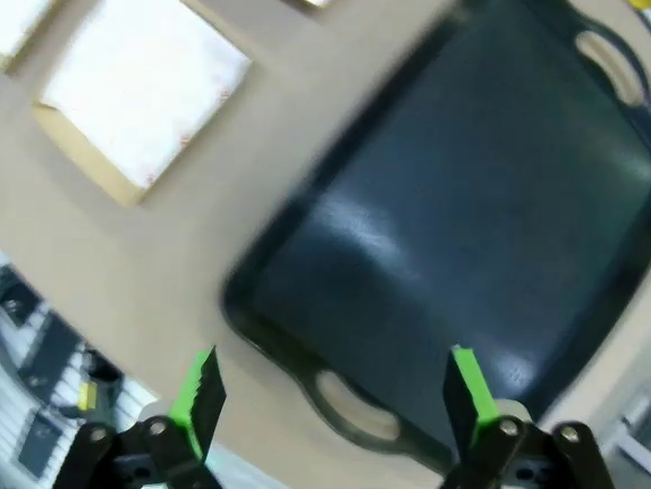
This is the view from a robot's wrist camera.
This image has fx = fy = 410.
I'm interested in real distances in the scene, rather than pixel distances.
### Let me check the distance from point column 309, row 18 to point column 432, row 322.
0.259m.

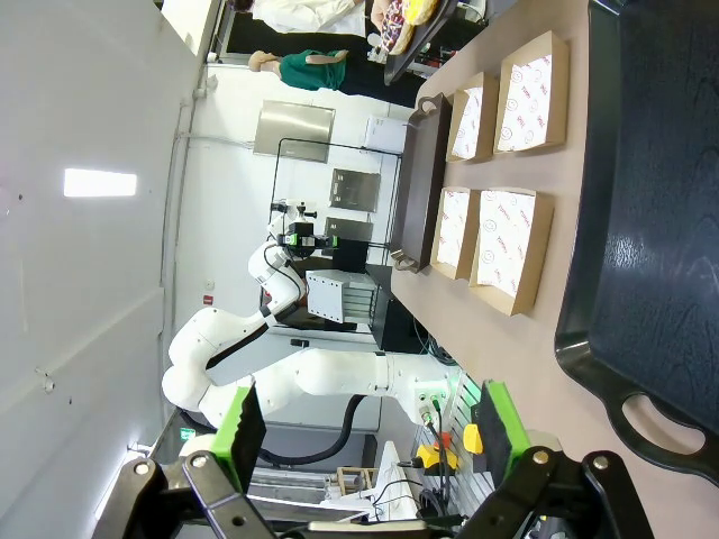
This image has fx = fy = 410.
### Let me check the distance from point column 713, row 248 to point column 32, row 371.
2.745m.

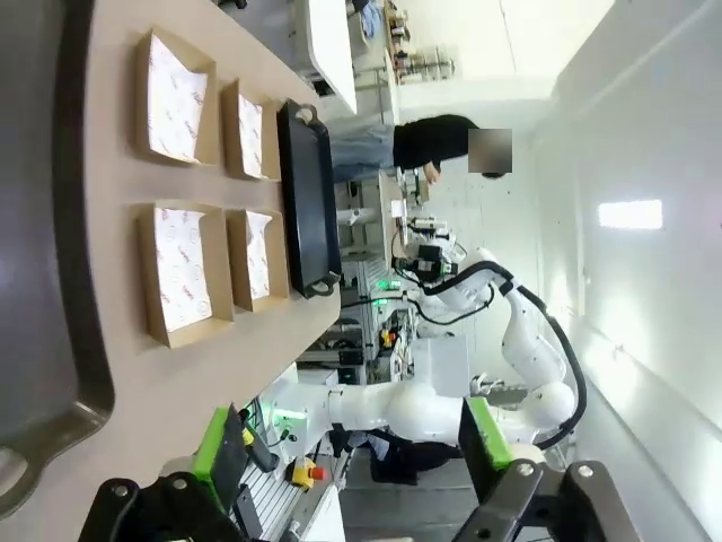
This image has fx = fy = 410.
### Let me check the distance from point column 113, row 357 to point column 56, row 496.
0.138m.

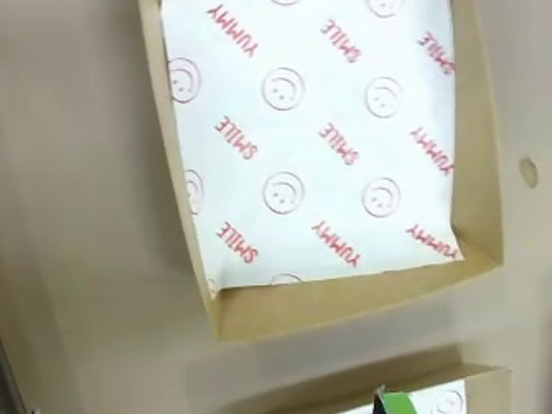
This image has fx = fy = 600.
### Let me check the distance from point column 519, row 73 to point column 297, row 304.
0.154m.

